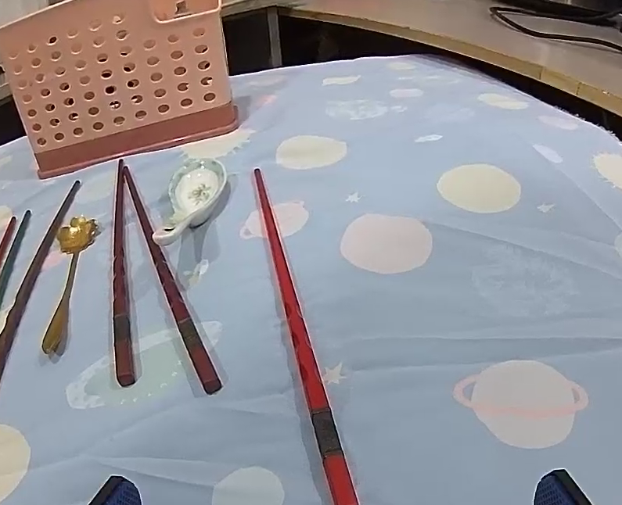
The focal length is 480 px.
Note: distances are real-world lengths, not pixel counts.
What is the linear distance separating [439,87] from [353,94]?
8.4 centimetres

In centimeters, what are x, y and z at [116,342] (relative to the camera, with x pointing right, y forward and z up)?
(-8.8, 20.4, -3.7)

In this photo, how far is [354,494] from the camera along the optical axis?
0.139 m

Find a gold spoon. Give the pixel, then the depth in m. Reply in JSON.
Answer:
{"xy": [66, 282], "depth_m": 0.254}

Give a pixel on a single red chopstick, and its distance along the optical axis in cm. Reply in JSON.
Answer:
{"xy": [303, 335], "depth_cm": 19.6}

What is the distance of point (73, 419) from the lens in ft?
0.582

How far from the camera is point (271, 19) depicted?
0.747 m

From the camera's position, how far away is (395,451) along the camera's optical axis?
6.06 inches

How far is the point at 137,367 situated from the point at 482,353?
146 mm

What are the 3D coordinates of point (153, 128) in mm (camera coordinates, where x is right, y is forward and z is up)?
(-129, 381, 106)

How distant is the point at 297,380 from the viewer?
0.601 feet

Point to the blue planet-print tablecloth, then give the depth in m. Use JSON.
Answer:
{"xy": [494, 257], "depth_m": 0.233}

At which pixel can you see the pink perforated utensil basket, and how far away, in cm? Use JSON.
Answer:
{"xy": [119, 70], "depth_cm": 34.5}

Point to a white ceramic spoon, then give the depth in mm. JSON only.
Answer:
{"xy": [191, 195], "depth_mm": 302}

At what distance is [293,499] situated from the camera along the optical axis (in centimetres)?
14.3

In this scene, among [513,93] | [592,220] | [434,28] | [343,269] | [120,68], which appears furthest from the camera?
[434,28]

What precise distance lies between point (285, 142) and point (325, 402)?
236 millimetres

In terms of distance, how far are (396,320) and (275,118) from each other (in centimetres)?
25.4

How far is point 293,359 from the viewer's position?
0.193 metres

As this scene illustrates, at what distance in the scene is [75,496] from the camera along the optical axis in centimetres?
14.8

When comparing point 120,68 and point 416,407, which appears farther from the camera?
point 120,68

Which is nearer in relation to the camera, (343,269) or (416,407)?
(416,407)
